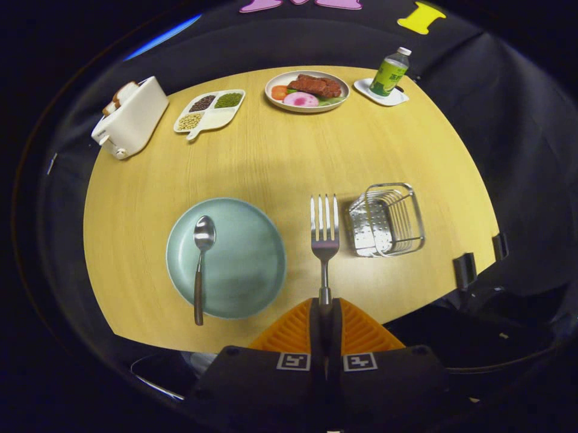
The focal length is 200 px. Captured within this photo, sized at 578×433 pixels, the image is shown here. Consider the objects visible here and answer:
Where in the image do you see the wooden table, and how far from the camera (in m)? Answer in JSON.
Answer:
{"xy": [277, 156], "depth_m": 0.361}

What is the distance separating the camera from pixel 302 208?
13.18 inches

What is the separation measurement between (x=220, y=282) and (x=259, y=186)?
0.200m

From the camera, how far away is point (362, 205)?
0.304m

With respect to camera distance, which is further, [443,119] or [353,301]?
[443,119]

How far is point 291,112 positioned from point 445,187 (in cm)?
39.9

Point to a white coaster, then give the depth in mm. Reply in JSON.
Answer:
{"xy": [382, 95], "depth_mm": 380}

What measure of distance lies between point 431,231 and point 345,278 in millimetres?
206

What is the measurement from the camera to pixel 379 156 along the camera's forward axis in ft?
1.163

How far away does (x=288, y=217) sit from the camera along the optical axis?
332mm

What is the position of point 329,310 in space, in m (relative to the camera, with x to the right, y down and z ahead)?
(0.023, 0.069, 0.112)

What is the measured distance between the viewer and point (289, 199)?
13.36 inches

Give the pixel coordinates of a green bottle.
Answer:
(390, 72)

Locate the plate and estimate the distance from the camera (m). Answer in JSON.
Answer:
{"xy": [241, 264], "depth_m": 0.306}

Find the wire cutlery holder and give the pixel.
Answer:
(388, 219)

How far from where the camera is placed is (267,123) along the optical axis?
382mm

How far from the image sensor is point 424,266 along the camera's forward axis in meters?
0.300

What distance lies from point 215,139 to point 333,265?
37.3 centimetres

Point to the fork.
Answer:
[325, 237]

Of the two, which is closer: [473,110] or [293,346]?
[293,346]

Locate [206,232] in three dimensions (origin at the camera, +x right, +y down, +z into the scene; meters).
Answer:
(-0.142, 0.029, 0.314)

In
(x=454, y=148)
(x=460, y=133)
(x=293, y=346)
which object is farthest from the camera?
(x=460, y=133)

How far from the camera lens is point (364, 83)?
405 millimetres
